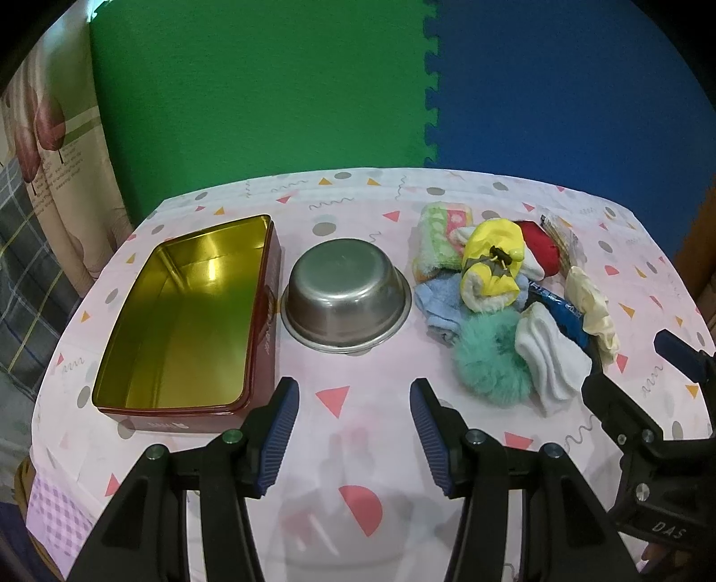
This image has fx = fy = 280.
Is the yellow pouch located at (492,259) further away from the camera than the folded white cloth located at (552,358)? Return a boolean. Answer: true
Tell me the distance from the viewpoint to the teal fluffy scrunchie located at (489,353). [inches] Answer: 7.2
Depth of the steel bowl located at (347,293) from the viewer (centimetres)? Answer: 22.5
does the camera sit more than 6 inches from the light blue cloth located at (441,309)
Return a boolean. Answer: true
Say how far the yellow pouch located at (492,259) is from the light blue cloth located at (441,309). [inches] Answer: 2.3
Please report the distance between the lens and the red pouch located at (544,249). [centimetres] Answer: 23.7
